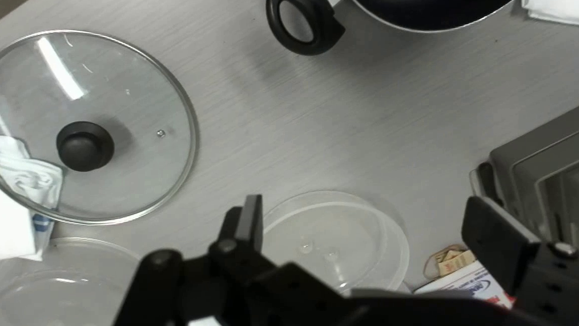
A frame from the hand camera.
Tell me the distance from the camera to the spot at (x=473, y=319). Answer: 0.09 meters
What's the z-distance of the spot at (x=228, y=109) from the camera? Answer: 0.46 meters
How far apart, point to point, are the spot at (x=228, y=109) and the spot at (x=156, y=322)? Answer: 0.39 meters
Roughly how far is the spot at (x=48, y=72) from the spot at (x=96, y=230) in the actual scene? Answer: 0.22 meters
